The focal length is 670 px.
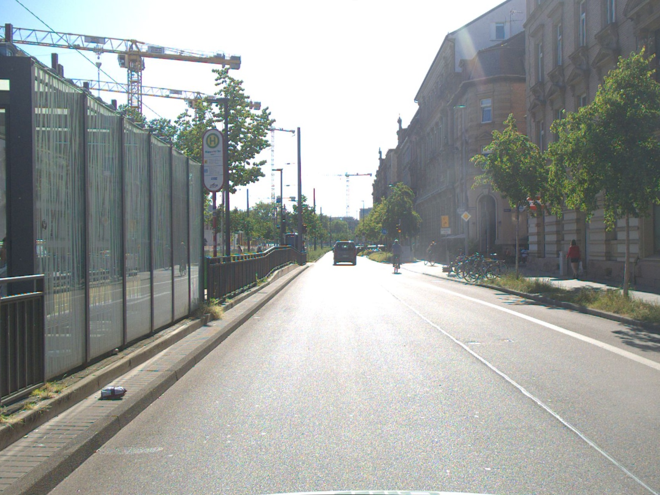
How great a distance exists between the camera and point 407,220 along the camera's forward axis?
64510mm

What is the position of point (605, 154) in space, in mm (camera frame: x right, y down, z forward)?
(6559, -2117, 15646)

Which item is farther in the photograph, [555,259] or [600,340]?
[555,259]

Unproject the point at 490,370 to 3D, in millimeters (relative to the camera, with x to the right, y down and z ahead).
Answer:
(2001, 1463, 8238)

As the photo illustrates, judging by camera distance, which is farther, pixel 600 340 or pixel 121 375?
pixel 600 340

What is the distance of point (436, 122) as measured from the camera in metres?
69.9

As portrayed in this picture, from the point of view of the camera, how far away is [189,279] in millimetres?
11528

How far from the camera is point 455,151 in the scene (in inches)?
2151

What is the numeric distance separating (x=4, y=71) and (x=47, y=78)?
1.57ft

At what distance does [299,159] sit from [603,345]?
4061 cm

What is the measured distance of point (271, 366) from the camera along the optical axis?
8407 mm

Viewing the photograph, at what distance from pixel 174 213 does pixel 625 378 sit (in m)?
6.75

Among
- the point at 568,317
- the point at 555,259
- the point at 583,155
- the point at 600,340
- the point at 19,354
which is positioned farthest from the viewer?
the point at 555,259

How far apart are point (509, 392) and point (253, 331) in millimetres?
5733

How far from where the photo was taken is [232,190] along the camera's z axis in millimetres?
18086

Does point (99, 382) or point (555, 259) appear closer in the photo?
point (99, 382)

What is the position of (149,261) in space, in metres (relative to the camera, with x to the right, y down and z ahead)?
(-2.41, 0.18, 8.98)

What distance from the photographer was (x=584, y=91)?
27592mm

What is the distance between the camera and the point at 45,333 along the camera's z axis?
18.0 feet

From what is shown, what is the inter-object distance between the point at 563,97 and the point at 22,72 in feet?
92.5

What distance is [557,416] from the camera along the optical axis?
6134 millimetres

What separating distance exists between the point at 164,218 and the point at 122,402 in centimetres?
456

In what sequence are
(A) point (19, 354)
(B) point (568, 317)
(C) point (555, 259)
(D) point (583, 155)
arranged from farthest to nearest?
(C) point (555, 259)
(D) point (583, 155)
(B) point (568, 317)
(A) point (19, 354)
